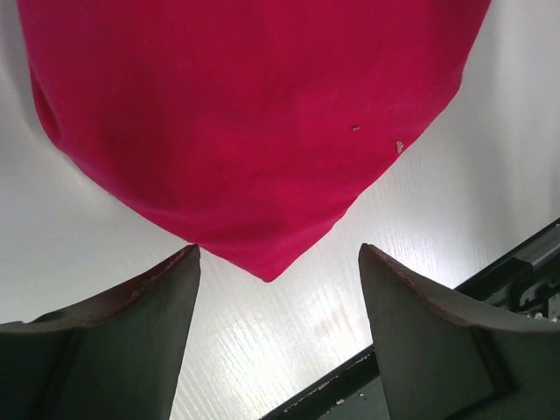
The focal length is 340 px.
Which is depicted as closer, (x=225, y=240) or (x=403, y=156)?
(x=225, y=240)

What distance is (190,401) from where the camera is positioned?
224 mm

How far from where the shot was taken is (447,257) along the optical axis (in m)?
0.29

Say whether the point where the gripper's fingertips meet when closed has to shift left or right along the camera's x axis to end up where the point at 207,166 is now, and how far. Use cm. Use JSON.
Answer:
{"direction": "left", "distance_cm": 3.7}

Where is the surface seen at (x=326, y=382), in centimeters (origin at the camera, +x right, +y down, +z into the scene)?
(3.5, 13.8, 27.0)

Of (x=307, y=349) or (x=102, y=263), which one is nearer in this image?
(x=102, y=263)

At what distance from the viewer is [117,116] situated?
6.20 inches

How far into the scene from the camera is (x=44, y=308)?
0.569 ft

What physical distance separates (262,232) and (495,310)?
0.451 feet

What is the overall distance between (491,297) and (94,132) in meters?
0.34

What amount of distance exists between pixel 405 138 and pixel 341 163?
5.3cm

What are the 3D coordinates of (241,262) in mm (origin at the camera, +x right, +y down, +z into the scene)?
(-24, 32, 207)

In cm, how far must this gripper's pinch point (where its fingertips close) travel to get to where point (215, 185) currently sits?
5.6

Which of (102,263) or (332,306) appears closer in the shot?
(102,263)

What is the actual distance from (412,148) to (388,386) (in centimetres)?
17.4

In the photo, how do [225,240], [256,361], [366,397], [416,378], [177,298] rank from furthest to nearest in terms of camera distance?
[366,397]
[256,361]
[225,240]
[177,298]
[416,378]

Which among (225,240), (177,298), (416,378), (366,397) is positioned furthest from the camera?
(366,397)

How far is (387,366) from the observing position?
113 mm

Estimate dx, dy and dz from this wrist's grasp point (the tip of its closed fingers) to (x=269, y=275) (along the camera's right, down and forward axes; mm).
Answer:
(-6, 24, 70)

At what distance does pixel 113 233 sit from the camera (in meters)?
0.18

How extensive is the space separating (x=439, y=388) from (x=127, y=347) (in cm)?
7.2

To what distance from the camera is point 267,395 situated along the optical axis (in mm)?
250

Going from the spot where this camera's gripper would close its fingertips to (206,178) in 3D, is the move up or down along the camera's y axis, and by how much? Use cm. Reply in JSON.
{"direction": "up", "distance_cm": 3.4}

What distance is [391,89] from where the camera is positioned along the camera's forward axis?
210mm

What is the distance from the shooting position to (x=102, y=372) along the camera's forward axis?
70 millimetres

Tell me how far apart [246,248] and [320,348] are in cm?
11.1

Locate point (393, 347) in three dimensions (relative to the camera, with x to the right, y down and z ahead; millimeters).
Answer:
(35, 43, 106)
